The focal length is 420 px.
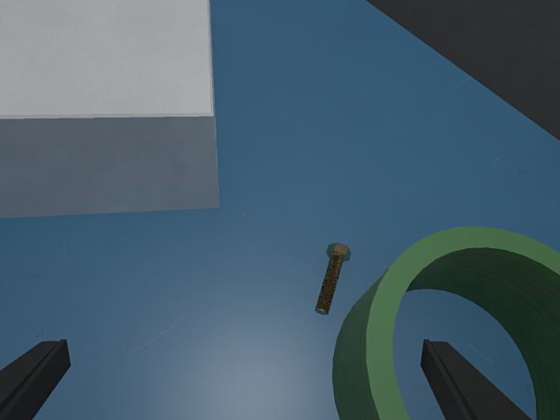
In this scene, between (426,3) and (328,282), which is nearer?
(328,282)

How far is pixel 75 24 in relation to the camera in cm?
14.8

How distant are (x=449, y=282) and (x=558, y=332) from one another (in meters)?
0.041

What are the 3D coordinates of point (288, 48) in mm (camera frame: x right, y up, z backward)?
(5, 96, -247)

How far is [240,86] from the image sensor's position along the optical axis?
229 millimetres

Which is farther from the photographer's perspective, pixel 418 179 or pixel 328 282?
pixel 418 179

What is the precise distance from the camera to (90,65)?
0.140 metres

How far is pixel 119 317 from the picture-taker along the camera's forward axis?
6.54 inches

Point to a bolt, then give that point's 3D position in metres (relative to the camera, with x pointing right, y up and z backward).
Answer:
(331,276), at (0.022, -0.028, -0.175)

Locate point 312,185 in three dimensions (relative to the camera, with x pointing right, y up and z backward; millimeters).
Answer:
(16, 12, -204)

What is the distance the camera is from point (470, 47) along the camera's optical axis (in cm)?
60.7

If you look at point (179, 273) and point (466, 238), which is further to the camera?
point (179, 273)

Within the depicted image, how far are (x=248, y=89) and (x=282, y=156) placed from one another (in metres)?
0.048

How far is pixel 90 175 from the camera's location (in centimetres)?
15.9

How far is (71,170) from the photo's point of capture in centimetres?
15.4

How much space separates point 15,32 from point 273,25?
0.495ft

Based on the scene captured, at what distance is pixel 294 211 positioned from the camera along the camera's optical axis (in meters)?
0.196

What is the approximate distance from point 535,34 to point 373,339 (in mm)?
575
